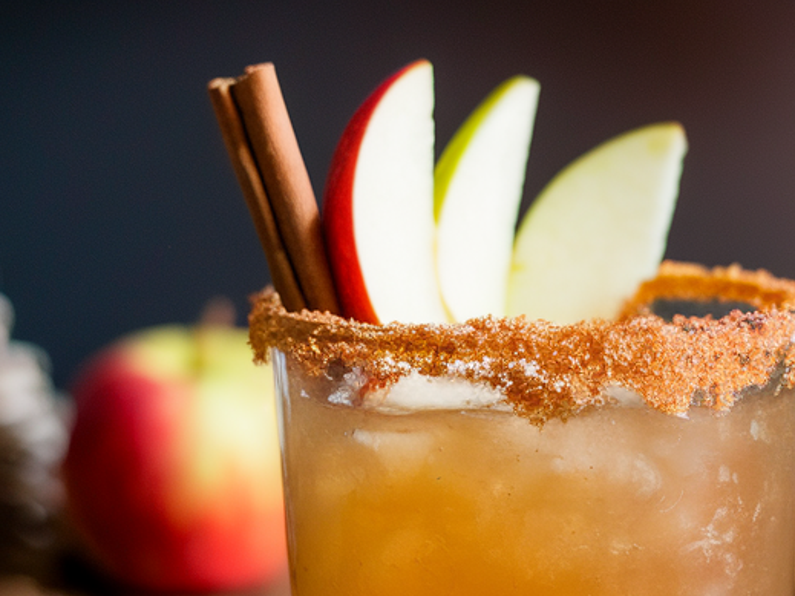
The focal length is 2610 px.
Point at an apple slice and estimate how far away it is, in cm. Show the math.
Location: (386, 206)
Opposite edges: (380, 322), (392, 74)
Size in pixels = sqrt((392 - 380)**2 + (322 - 74)**2) = 248 px
Real size ~ 4.1 cm
Depth = focal length * real size / size in pixels = 2610 * 4.1 / 248 = 43.1 cm
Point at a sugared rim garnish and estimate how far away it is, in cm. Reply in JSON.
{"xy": [590, 347], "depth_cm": 39.9}
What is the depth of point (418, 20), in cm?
83.7
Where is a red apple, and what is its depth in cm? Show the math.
Location: (178, 463)
Opposite edges: (157, 331), (198, 590)
Size in pixels = sqrt((198 - 157)**2 + (590 - 331)**2) = 262 px
Real size ~ 6.0 cm
Depth = focal length * real size / size in pixels = 2610 * 6.0 / 262 = 59.8 cm
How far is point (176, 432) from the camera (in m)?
0.59
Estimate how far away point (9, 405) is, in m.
0.62
